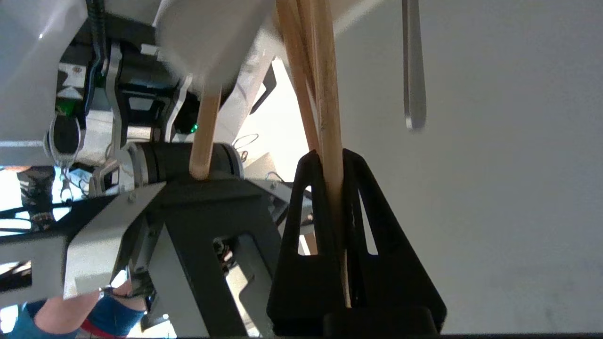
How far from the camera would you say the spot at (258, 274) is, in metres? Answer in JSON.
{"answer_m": 0.421}

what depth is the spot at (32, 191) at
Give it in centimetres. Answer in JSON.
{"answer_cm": 104.8}

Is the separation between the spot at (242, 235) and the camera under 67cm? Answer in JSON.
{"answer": true}

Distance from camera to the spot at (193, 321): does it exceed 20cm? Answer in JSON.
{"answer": true}

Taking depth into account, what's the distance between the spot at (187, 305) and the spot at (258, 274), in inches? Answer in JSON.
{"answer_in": 4.0}

